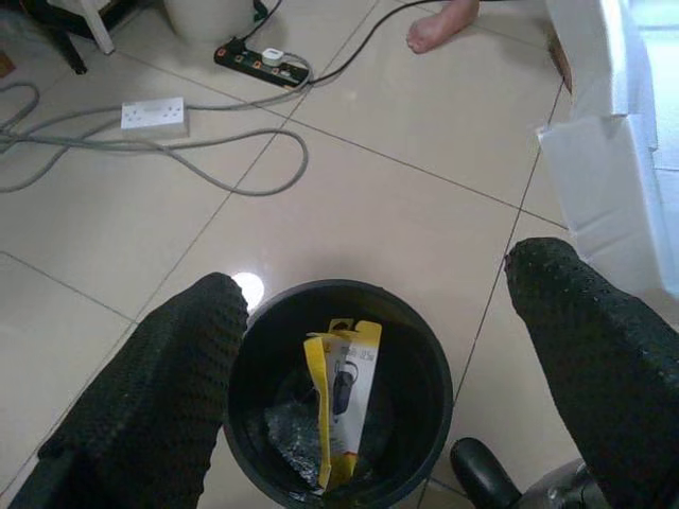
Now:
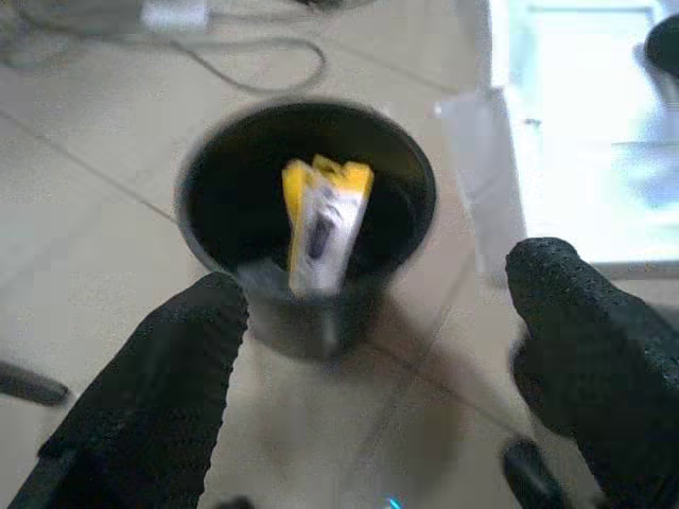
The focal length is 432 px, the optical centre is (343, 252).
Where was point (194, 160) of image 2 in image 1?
hidden
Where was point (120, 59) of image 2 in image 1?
[103, 170]
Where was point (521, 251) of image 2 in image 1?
on the gripper
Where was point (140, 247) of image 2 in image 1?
hidden
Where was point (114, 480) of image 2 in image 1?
on the gripper
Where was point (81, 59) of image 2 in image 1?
[63, 174]
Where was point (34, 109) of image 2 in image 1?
[25, 237]
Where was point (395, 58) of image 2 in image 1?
[374, 142]
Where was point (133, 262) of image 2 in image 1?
hidden
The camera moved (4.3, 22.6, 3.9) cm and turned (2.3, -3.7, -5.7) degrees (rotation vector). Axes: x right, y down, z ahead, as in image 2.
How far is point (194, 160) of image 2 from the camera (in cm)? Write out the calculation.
Same point in image 1: hidden, so can't triangulate
Estimated depth ≈ 42.5 cm
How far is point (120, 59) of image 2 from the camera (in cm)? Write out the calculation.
Same point in image 1: (103, 170)
Lens distortion: small
With the camera's turn undone = (103, 170) rotated by (-2.3, 3.7, 5.7) degrees = (148, 169)
Shift in y = 169 - 59 = 110 px
Pixels from centre = 169 - 252 = -83 px
Depth = (focal length * move down - pixels from centre * move ahead) / shift = (432 * 22.6 - (-83) * 3.9) / 110 = (9763.2 - (-323.7)) / 110 = 10086.9 / 110 = 91.7 cm
